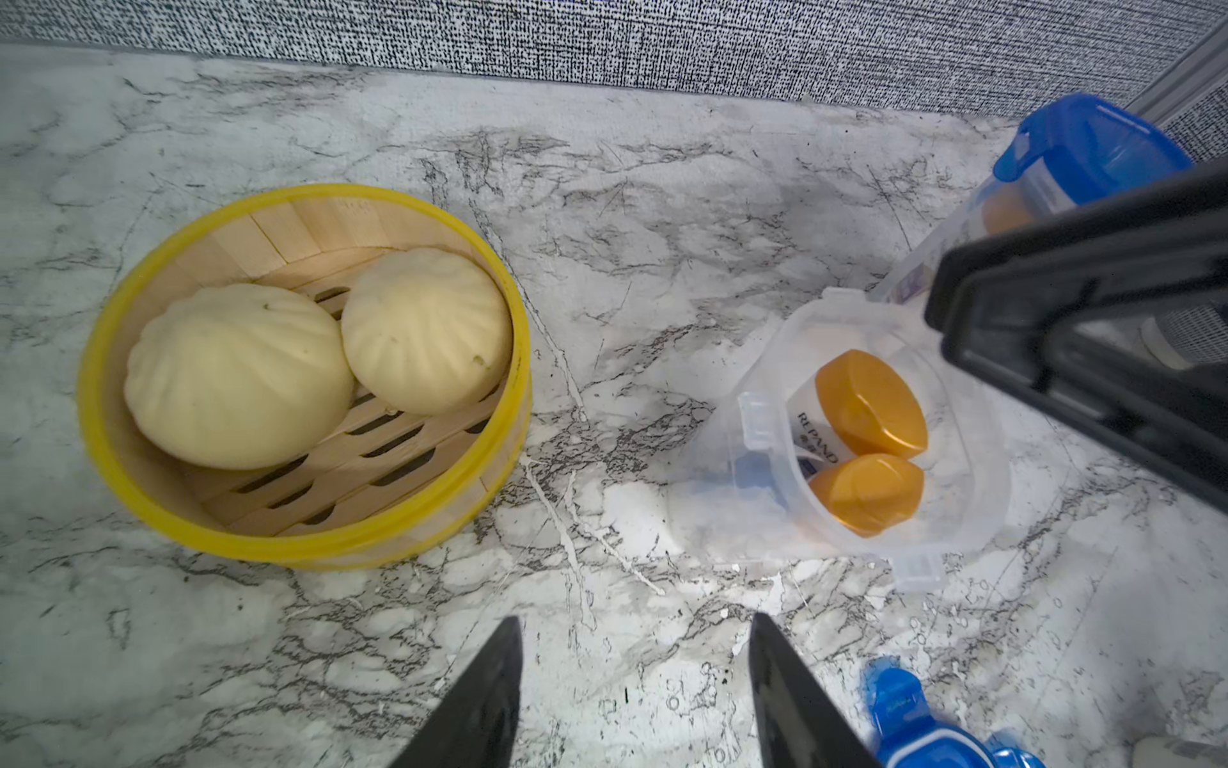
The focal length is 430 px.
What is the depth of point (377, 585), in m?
0.198
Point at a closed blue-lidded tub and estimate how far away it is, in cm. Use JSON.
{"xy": [1088, 152], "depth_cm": 19.0}
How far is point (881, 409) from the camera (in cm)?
14.8
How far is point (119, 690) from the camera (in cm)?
16.8
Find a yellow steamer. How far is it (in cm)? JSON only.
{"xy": [305, 545], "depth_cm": 14.8}
